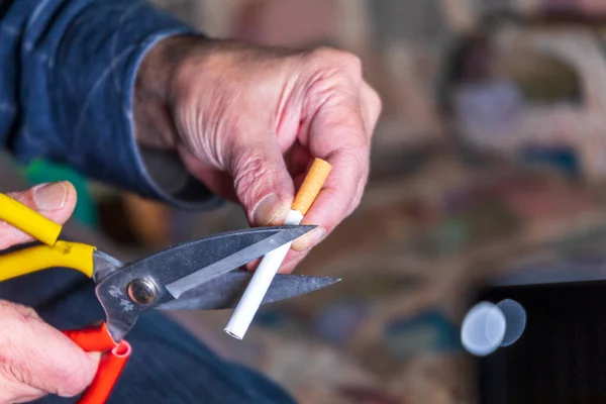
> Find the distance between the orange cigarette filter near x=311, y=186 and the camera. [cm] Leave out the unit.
46.4
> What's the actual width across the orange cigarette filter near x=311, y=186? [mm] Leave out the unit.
8
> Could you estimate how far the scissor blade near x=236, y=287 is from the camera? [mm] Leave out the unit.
476
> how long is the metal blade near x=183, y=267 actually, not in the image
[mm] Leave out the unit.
92
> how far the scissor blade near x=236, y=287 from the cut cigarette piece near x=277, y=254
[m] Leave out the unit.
0.034
